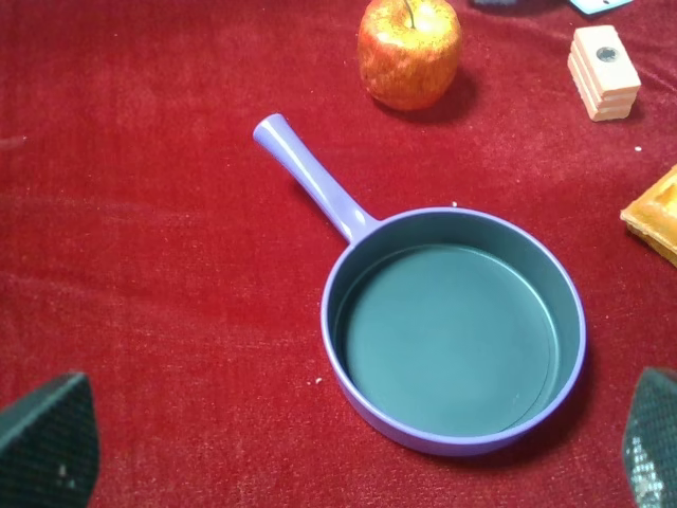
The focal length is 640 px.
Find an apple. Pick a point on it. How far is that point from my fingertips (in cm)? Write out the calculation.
Where the fingertips would meet: at (362, 414), depth: about 12.4 cm
Apple: at (409, 39), depth: about 42.9 cm
Forward = object depth - fingertip depth = 42.9 - 12.4 = 30.5 cm
Right of the fingertips: about 4.0 cm
Down from the fingertips: about -17.5 cm
Total distance = sqrt(forward^2 + right^2 + down^2) = sqrt(30.5^2 + 4.0^2 + (-17.5)^2) = 35.4 cm
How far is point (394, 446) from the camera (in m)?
0.35
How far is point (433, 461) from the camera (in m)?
0.35
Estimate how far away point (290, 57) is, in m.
0.52
